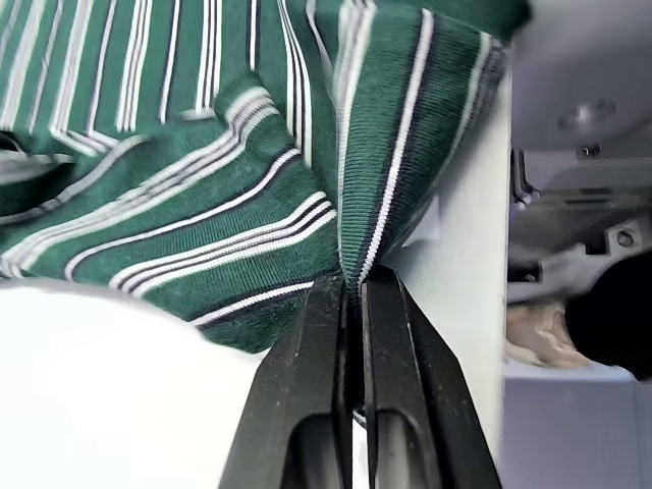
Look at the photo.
Q: How far away from the viewer does the T-shirt at pixel (255, 194) sit?
A: 11.9 cm
Q: Checking: how far is the surface at (276, 117) from my camera right now?
A: 12.2 cm
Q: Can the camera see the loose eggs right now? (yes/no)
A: no
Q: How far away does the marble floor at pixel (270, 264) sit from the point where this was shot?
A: I can't see the marble floor here.
